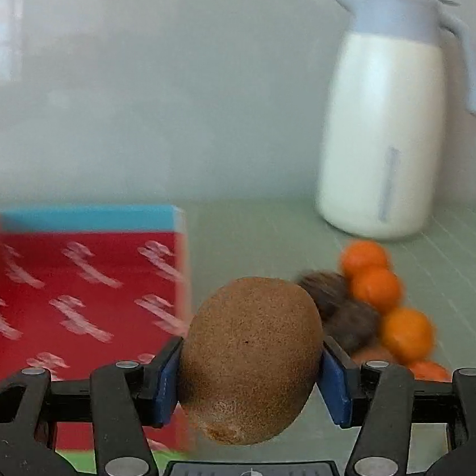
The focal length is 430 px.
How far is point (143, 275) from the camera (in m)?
0.35
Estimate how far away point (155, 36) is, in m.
0.45
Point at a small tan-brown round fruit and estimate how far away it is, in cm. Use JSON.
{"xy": [250, 357], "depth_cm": 11.6}
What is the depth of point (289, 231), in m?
0.45
